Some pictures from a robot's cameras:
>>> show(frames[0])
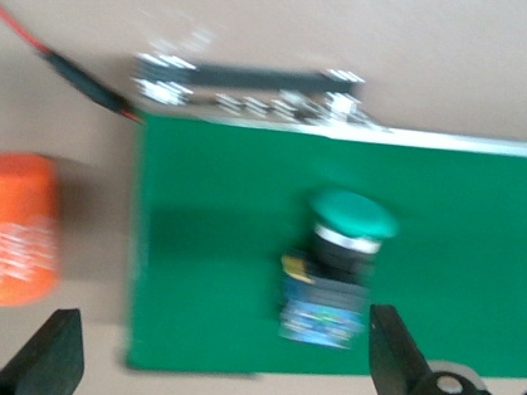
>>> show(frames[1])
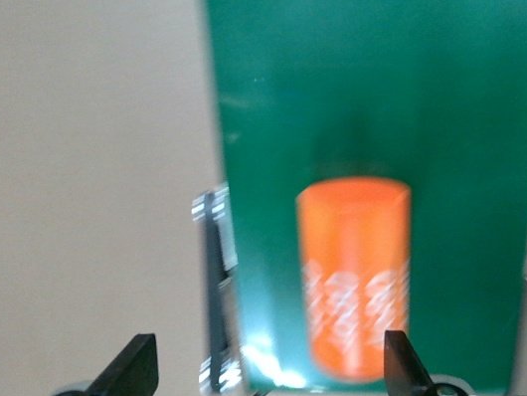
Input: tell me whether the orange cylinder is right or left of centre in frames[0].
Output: left
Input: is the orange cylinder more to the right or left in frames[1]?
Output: right
